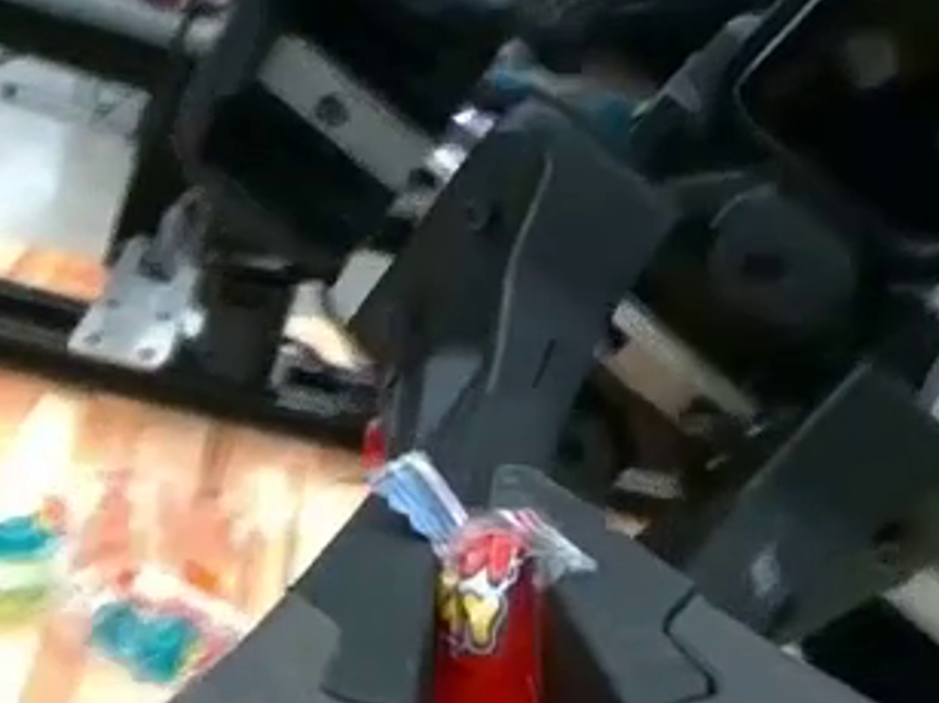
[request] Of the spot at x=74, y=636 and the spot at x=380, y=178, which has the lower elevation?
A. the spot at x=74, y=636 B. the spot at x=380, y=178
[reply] A.
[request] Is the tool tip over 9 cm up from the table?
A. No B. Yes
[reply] B.
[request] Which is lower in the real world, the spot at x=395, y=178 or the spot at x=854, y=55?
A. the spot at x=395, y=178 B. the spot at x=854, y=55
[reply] A.
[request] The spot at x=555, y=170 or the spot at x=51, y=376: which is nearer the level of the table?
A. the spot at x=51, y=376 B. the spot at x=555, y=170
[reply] A.
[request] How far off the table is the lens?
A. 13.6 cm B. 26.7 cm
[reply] B.
